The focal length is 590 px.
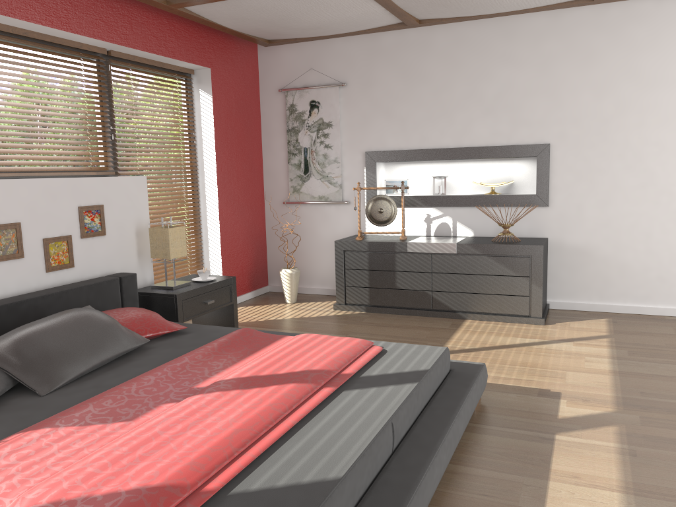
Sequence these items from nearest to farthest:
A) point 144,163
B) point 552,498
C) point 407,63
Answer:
point 552,498, point 144,163, point 407,63

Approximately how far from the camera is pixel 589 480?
7.27 ft

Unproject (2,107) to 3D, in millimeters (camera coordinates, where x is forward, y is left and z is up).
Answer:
(3462, 1985, 861)

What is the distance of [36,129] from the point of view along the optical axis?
3666 millimetres

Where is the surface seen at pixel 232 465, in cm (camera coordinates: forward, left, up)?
(173, 31, -63)

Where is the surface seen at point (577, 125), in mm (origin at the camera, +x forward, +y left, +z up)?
(4667, -1908, 1024)

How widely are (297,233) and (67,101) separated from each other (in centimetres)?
247

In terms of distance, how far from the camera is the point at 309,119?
556cm

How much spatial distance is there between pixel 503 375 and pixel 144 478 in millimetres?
2297

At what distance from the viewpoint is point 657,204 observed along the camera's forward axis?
4.52 meters

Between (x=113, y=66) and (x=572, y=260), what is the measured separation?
152 inches

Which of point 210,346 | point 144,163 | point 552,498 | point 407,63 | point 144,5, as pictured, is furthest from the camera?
point 407,63

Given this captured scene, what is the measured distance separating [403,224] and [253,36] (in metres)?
2.08

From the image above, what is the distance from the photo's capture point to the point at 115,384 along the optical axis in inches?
98.9

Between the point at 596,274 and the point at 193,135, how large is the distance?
11.8 feet

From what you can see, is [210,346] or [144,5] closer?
[210,346]

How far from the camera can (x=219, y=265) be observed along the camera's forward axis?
525 centimetres

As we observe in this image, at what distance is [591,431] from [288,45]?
14.3 ft

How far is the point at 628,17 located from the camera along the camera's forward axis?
4428 millimetres

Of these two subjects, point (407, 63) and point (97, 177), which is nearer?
point (97, 177)

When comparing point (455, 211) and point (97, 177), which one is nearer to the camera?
point (97, 177)

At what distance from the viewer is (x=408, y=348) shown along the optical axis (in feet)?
9.51

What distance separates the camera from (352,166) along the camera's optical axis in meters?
5.47
